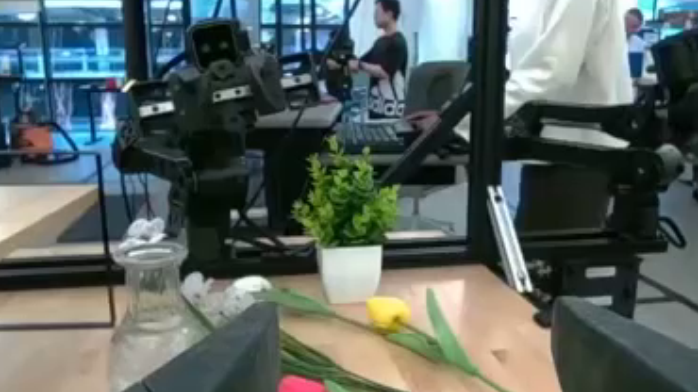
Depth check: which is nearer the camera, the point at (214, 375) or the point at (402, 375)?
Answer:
The point at (214, 375).
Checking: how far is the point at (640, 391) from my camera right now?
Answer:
7.6cm.
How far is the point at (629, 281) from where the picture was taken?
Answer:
87.1cm.
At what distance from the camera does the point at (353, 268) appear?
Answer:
67.2cm.
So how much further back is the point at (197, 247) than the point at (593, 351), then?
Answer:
67.1cm.
